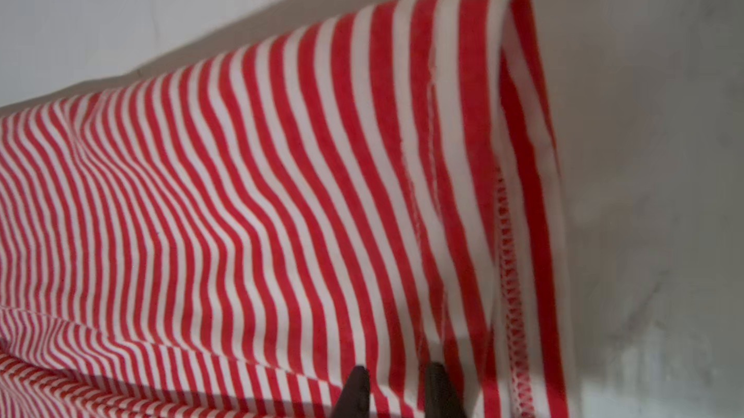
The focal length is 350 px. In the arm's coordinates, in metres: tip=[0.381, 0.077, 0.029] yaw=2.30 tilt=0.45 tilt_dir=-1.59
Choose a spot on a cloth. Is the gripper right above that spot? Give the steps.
Cloth: pixel (208, 206)
Going straight down, the gripper lands at: (405, 353)
Error right in the image ≈ -0.069 m
Error up in the image ≈ 0.039 m
Image right, in the arm's axes = (cos(yaw), sin(yaw)) = (cos(2.30), sin(2.30)) = (-0.666, 0.746)
Image up, in the arm's axes = (-sin(yaw), cos(yaw)) = (-0.746, -0.666)
Move = error right * image right + error up * image up = -0.069 * (-0.666, 0.746) + 0.039 * (-0.746, -0.666) = (0.017, -0.077) m
Goal = tip + move = (0.381, 0.077) + (0.017, -0.077) = (0.398, 0.000) m
Length of the move = sqrt(0.017^2 + (-0.077)^2) = 0.079 m
Lined up (within 0.02 m)? 0.079 >= 0.02, so no
